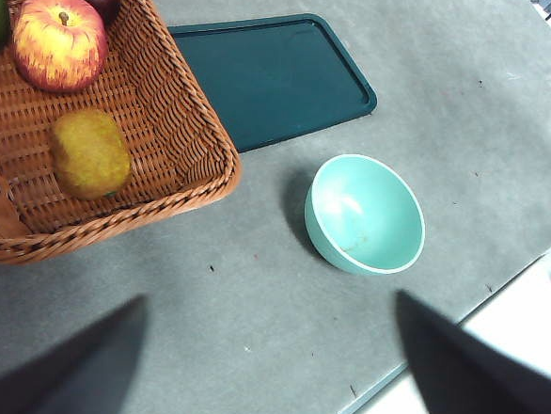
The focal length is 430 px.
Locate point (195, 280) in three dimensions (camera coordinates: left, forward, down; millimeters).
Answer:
(67, 357, 62)

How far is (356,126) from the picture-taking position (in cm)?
52.3

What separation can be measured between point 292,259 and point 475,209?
275 millimetres

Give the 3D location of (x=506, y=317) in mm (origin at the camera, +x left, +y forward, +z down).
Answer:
(-255, 478, 122)

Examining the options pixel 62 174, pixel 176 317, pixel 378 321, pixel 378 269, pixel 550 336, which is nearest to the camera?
pixel 62 174

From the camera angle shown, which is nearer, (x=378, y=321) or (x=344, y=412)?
(x=344, y=412)

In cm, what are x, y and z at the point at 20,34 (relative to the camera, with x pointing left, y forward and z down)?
(19.0, 31.6, -12.8)

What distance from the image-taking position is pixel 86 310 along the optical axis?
31.5cm

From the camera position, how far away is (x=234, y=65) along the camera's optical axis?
48.1cm

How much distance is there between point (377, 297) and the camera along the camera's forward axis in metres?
0.425

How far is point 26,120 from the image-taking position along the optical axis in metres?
0.348

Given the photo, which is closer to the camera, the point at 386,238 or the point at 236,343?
the point at 236,343

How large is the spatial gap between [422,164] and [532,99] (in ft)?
1.107

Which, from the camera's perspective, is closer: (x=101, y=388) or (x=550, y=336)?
(x=101, y=388)

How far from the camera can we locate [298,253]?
1.347ft

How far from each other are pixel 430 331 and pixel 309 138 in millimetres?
400

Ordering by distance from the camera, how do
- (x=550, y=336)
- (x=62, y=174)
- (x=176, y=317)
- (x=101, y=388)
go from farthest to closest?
1. (x=550, y=336)
2. (x=176, y=317)
3. (x=62, y=174)
4. (x=101, y=388)

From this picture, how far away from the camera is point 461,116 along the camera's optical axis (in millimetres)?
621

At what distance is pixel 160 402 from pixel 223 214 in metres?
0.163

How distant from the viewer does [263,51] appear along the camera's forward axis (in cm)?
51.1

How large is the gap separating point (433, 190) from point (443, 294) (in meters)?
0.134

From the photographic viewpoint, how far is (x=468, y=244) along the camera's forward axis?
1.668 feet
